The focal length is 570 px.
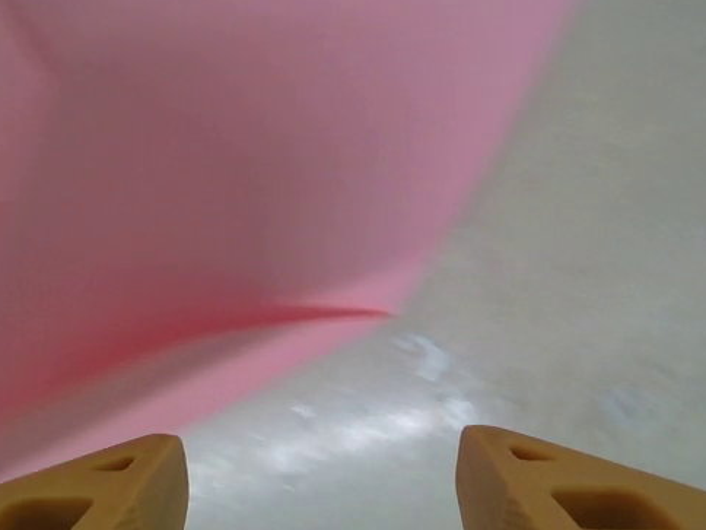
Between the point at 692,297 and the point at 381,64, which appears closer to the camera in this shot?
the point at 381,64

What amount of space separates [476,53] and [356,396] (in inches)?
3.75

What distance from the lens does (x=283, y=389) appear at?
146mm

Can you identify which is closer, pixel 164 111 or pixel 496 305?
pixel 164 111

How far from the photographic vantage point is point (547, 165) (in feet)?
0.529

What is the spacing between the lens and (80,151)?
0.395 feet

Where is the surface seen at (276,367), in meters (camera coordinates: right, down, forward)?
(-0.020, 0.026, 0.144)

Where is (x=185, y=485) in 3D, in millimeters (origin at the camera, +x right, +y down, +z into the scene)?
(-28, 37, 95)

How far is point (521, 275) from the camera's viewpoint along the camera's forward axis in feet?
0.540

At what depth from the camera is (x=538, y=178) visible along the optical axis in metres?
0.161

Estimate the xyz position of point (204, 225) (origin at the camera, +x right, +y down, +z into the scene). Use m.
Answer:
(-0.035, -0.009, 0.132)

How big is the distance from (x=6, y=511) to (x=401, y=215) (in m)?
0.108

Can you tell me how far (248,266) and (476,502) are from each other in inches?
2.96

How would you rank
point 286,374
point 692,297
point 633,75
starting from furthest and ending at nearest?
1. point 692,297
2. point 633,75
3. point 286,374

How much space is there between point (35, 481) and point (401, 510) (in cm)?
11.5

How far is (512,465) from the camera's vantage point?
7.8cm

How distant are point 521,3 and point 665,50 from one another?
0.050 m

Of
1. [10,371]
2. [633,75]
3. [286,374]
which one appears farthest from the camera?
[633,75]

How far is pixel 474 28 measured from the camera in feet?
0.482

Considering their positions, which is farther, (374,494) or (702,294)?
(702,294)

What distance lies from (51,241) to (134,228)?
0.018m

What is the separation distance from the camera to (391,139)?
0.474 feet

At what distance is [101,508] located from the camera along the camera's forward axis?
0.218 ft
